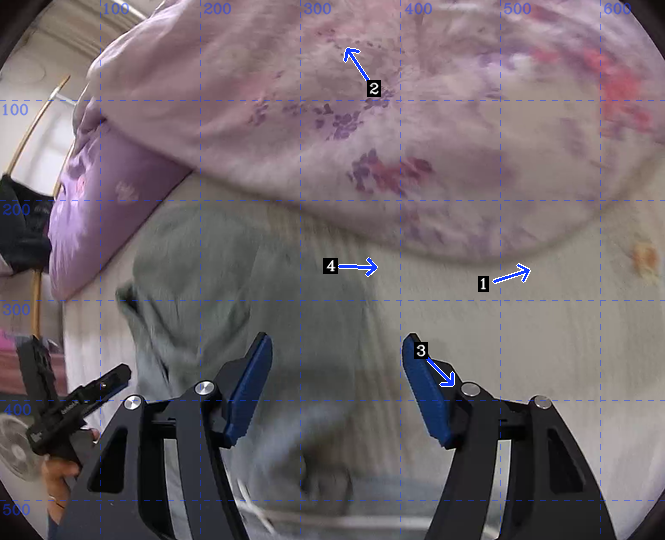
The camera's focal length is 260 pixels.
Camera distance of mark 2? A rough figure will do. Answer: around 149 millimeters
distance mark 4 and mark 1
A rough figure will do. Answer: around 119 millimeters
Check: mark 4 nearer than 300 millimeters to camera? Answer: yes
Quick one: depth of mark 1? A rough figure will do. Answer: around 150 millimeters
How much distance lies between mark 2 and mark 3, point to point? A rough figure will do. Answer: around 226 millimeters
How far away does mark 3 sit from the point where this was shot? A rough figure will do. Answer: around 81 millimeters
